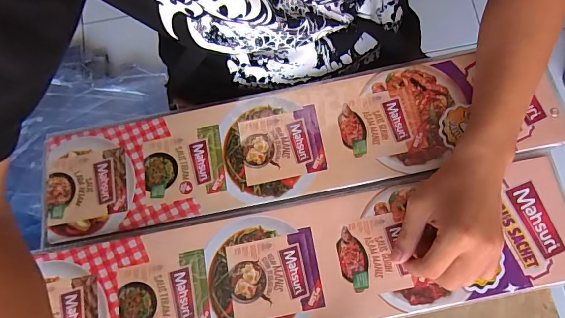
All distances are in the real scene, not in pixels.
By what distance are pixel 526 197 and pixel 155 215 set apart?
0.397 m

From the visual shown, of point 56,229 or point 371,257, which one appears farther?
point 56,229

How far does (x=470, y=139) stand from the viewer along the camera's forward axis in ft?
1.171

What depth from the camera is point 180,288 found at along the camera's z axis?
0.403m

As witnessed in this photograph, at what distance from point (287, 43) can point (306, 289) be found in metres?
0.264

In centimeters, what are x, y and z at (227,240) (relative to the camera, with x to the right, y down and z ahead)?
(-5.6, 8.5, 41.2)

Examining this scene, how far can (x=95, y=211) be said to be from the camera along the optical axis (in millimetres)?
450

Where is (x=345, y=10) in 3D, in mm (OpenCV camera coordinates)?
(74, -171, 451)

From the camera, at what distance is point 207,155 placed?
0.455m

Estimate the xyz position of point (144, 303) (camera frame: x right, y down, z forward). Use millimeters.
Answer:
(-137, 145, 403)

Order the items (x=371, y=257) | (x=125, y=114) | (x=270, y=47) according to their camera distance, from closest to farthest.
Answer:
(x=371, y=257) < (x=270, y=47) < (x=125, y=114)

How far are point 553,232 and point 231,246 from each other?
0.328 metres

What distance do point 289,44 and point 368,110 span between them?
115 millimetres

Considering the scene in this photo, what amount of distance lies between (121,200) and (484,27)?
0.442 metres

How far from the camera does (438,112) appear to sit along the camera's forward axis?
428mm

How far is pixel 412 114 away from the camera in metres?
0.432

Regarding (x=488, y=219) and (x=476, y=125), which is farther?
(x=476, y=125)

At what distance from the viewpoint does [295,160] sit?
1.429 ft

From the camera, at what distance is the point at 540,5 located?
1.188 ft

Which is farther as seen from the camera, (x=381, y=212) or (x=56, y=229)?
(x=56, y=229)

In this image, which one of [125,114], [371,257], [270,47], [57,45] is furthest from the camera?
[125,114]

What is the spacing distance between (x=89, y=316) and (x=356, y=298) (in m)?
0.266

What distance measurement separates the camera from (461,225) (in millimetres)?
318
